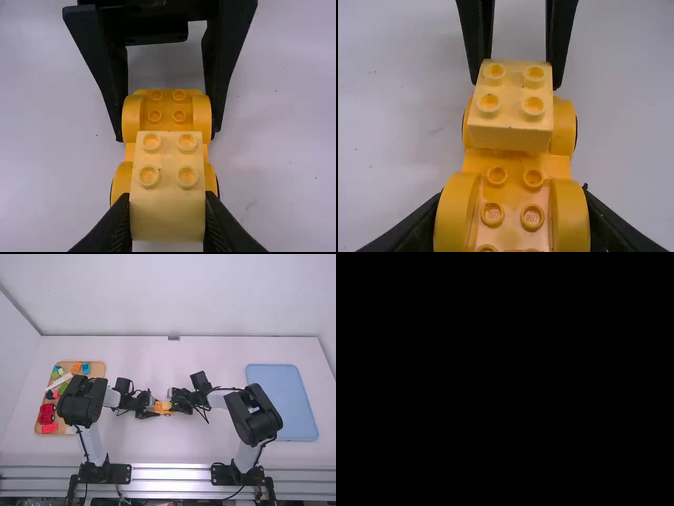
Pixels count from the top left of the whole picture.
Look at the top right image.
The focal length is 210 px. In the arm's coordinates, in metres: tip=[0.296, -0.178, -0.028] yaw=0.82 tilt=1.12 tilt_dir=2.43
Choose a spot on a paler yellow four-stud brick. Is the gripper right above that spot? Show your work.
Paler yellow four-stud brick: at (511, 138)
Spot straight below the gripper: (511, 202)
Offset right in the image ~ 0.003 m
Offset up in the image ~ 0.016 m
Image right, in the arm's axes = (cos(yaw), sin(yaw)) = (cos(0.82), sin(0.82)) = (0.682, 0.731)
Image up, in the arm's axes = (-sin(yaw), cos(yaw)) = (-0.731, 0.682)
Move = offset right * image right + offset up * image up = 0.003 * (0.682, 0.731) + 0.016 * (-0.731, 0.682) = (-0.010, 0.013) m
Target = tip + move = (0.296, -0.178) + (-0.010, 0.013) = (0.286, -0.165) m
Distance to move = sqrt((-0.010)**2 + 0.013**2) = 0.016 m
Lined up (within 0.02 m)? 0.016 < 0.02, so yes
